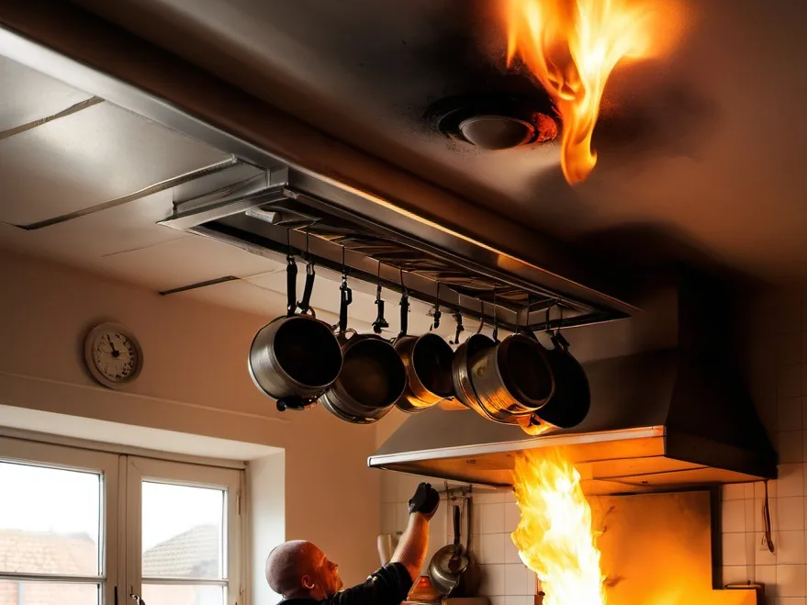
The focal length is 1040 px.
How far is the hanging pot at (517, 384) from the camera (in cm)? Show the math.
Endpoints: (476, 397), (549, 360)
True size ≈ 22.7 cm
Size in the image = √((549 − 476)² + (397 − 360)²) = 82 px
Distance = focal length × true size ÷ size in the image = 1040 × 22.7 ÷ 82 = 287.9 cm
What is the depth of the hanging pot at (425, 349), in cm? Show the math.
Endpoints: (402, 293), (406, 412)
True size ≈ 33.3 cm
Size in the image = √((406 − 402)² + (412 − 293)²) = 119 px
Distance = focal length × true size ÷ size in the image = 1040 × 33.3 ÷ 119 = 291.0 cm
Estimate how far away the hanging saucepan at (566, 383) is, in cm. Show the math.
Endpoints: (563, 336), (528, 434)
True size ≈ 32.4 cm
Size in the image = √((563 − 528)² + (434 − 336)²) = 104 px
Distance = focal length × true size ÷ size in the image = 1040 × 32.4 ÷ 104 = 324.0 cm
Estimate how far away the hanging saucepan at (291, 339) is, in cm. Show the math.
Endpoints: (290, 256), (290, 409)
True size ≈ 36.5 cm
Size in the image = 409 − 256 = 153 px
Distance = focal length × true size ÷ size in the image = 1040 × 36.5 ÷ 153 = 248.1 cm
